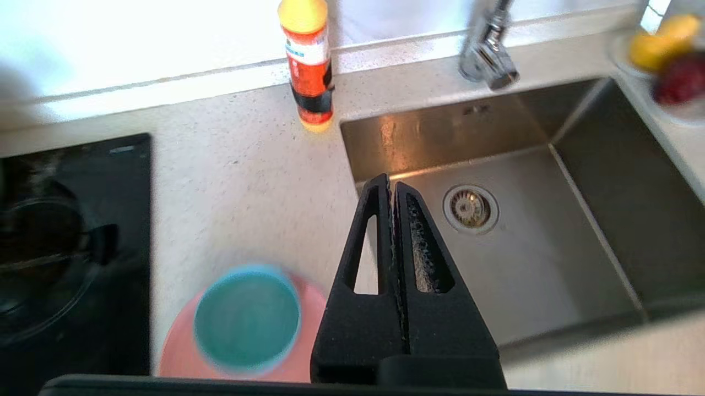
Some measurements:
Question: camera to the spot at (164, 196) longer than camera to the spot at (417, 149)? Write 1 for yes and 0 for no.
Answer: 0

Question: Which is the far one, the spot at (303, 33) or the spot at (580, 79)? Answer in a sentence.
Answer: The more distant is the spot at (580, 79).

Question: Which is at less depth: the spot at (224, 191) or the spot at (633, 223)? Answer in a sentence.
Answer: The nearer one is the spot at (224, 191).

